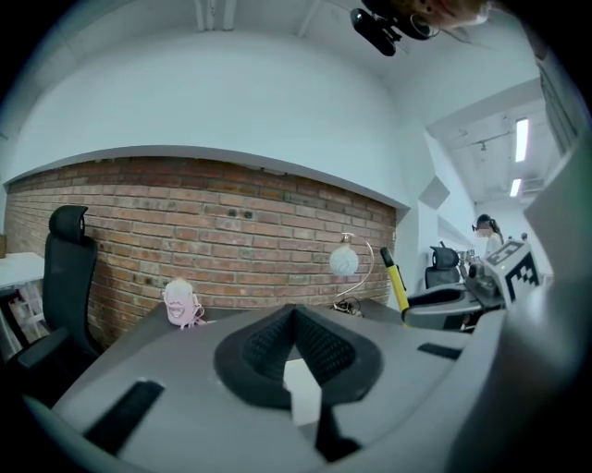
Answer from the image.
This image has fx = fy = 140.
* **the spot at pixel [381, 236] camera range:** 90.1 cm.
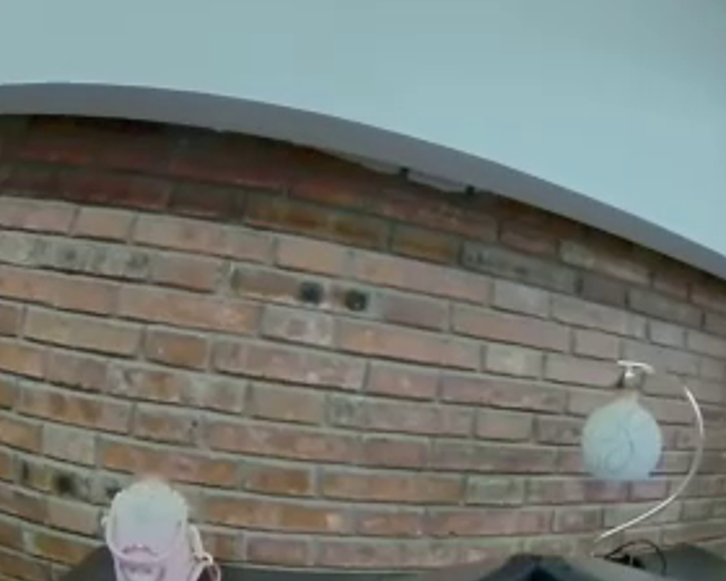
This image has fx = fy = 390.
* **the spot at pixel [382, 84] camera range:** 58.1 cm.
